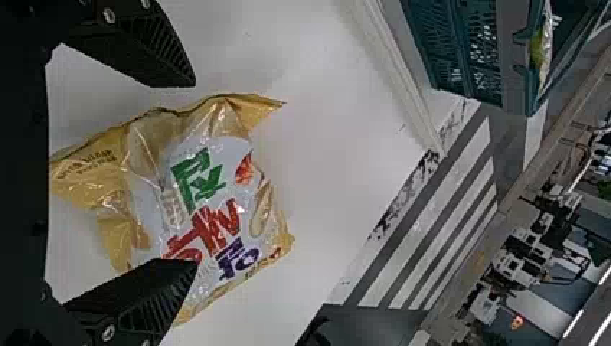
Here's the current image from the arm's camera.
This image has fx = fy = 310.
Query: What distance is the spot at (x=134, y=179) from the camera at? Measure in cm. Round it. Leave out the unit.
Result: 20
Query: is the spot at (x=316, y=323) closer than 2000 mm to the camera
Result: No
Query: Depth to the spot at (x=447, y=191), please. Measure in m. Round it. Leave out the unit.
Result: 3.28
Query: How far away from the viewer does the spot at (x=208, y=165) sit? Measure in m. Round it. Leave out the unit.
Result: 0.24
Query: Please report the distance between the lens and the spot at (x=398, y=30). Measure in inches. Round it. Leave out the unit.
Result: 17
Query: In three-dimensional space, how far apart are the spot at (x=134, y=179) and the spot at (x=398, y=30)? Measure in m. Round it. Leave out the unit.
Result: 0.38
